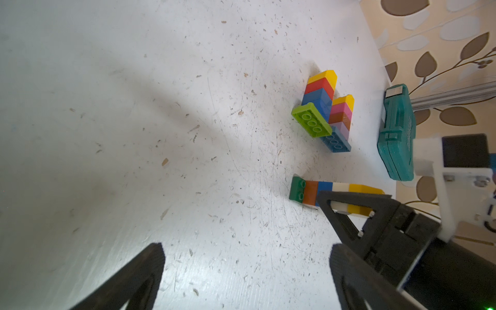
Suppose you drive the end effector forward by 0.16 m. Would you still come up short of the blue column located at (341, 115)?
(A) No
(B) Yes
(B)
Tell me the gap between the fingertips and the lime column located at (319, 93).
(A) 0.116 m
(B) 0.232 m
(B)
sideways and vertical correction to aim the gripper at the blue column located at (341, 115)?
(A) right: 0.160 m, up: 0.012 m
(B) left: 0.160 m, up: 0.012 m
(A)
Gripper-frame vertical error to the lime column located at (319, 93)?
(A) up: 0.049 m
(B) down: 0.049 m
(A)
